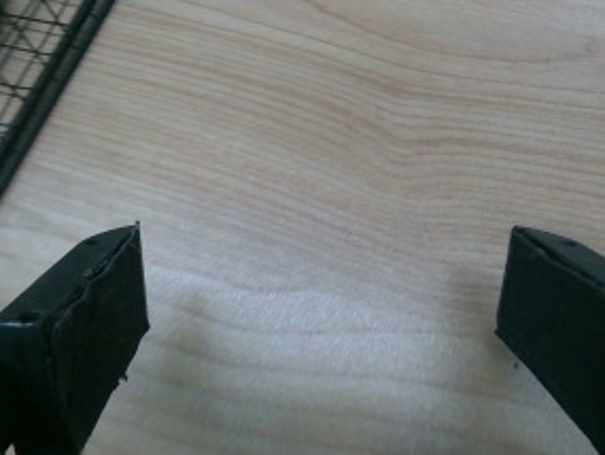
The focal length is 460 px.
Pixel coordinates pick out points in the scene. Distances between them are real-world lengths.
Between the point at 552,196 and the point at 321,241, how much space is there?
6.1 centimetres

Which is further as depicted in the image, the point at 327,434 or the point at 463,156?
the point at 463,156

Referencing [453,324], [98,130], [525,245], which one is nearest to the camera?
[525,245]

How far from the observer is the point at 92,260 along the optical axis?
76 mm

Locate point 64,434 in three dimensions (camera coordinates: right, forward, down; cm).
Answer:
(-3.4, 6.4, 2.9)

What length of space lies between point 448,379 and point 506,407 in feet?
0.043

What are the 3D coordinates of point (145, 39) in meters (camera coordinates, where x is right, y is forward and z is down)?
(-0.050, 0.143, -0.060)

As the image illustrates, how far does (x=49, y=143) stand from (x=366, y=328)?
0.103 m

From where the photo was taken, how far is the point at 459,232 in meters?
0.118

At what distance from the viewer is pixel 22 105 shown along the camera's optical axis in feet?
0.429

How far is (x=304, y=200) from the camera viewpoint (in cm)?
12.2

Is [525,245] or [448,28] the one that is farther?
[448,28]

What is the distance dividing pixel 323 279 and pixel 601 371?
0.197 feet

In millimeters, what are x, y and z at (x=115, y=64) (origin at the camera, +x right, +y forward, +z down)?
(-58, 140, -51)

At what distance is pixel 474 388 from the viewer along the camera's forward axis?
105 mm

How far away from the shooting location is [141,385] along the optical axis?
107 mm

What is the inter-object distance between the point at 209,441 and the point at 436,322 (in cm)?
5.9

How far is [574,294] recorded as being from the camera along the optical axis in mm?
73

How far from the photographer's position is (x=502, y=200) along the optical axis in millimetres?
120

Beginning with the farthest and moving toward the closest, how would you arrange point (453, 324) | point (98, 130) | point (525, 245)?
point (98, 130) → point (453, 324) → point (525, 245)

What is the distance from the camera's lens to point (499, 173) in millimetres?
123

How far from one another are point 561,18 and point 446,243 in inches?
3.27

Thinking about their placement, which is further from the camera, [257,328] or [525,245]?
[257,328]
